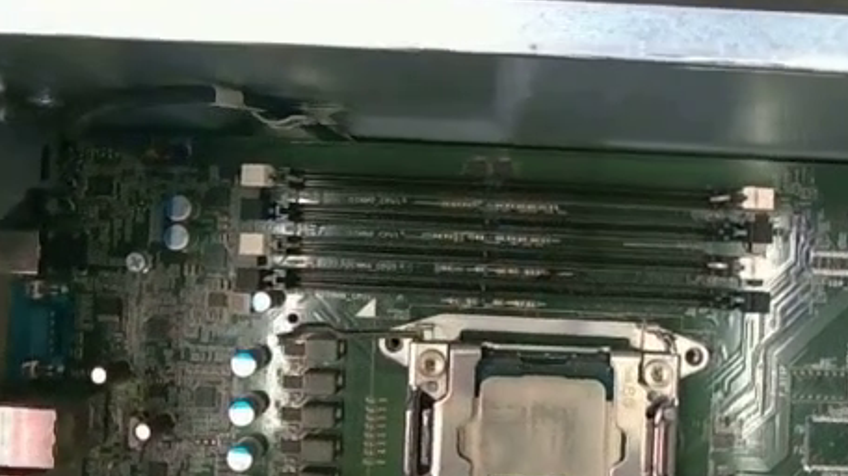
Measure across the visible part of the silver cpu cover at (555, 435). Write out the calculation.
Physical size: about 8.2 cm
Edges: (409, 431), (676, 439)
Size in the image = sqrt((676 - 409)^2 + (439 - 431)^2) = 267 px
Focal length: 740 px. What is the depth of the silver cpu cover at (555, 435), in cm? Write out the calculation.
Distance = focal length * physical size / size in the image = 740 * 8.2 / 267 = 22.7 cm
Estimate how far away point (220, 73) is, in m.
0.167
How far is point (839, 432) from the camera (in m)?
0.232
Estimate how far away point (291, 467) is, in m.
0.230
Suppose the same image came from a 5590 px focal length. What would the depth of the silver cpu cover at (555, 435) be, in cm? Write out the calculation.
Distance = focal length * physical size / size in the image = 5590 * 8.2 / 267 = 171.7 cm
